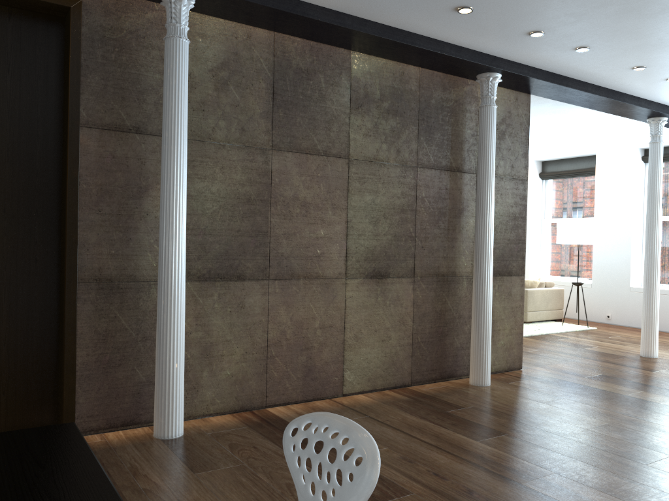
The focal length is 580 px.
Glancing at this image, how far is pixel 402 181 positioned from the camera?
5170 millimetres

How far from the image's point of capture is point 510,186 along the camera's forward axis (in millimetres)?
5951

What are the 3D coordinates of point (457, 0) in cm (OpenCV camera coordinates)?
(85, -173, 401)

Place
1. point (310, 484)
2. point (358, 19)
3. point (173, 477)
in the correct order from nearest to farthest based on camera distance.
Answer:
point (310, 484) < point (173, 477) < point (358, 19)

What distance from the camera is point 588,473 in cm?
336

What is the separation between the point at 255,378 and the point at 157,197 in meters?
1.54

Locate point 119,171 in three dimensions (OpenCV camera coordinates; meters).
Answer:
(-1.43, -0.52, 3.84)

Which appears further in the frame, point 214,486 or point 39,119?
point 39,119

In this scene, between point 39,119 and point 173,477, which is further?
point 39,119

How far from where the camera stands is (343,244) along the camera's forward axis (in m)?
4.84

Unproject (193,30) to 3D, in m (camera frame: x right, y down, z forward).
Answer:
(-1.00, -1.55, 4.09)

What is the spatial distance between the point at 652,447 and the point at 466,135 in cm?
310

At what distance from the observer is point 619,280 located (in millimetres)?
9821

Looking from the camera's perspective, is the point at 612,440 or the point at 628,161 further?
the point at 628,161

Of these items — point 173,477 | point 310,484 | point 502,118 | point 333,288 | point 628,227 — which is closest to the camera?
point 310,484

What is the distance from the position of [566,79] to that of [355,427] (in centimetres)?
523

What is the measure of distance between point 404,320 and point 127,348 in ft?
7.94

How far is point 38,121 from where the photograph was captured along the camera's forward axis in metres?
3.78

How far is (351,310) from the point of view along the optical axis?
4901mm

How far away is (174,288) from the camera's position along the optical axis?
376 centimetres

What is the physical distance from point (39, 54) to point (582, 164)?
955 cm

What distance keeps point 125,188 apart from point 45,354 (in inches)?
48.1

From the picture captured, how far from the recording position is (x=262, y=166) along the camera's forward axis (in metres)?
4.41
